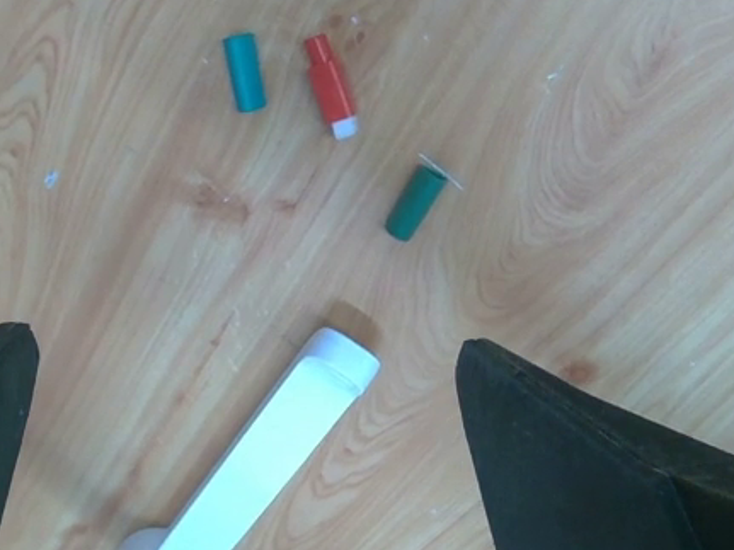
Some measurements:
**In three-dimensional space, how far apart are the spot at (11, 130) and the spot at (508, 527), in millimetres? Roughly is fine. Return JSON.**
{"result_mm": 285}

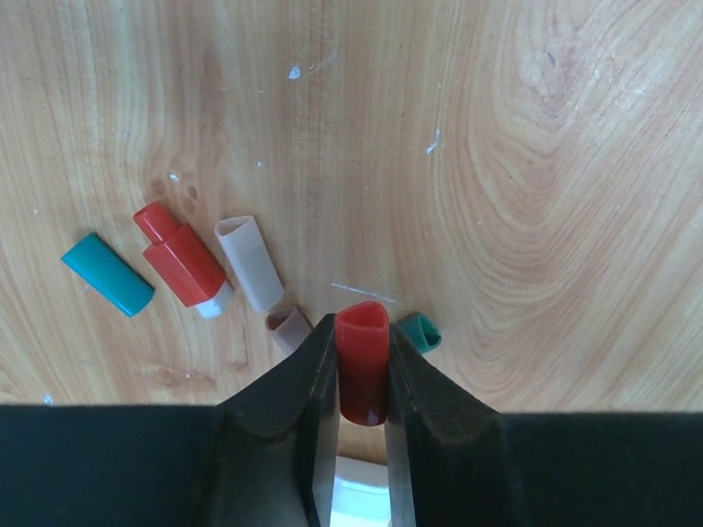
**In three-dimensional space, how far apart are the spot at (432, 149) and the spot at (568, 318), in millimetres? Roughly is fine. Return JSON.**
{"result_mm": 71}

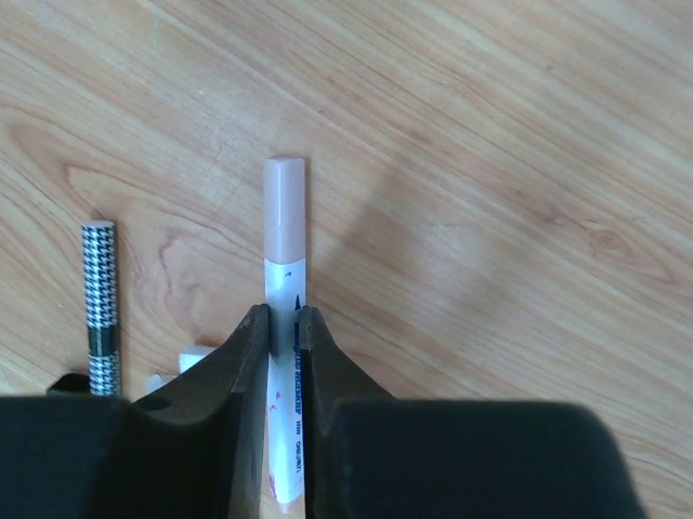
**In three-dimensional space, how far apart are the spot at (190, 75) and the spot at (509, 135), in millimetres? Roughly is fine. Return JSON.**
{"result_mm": 93}

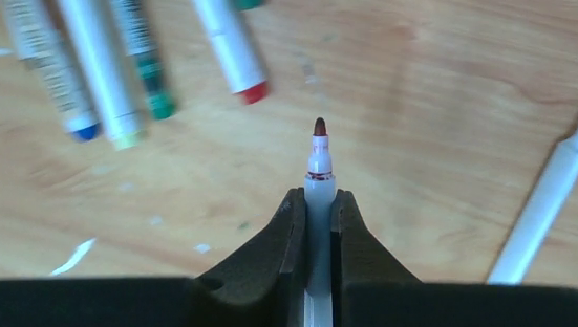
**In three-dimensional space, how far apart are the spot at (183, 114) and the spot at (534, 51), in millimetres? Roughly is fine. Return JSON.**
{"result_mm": 149}

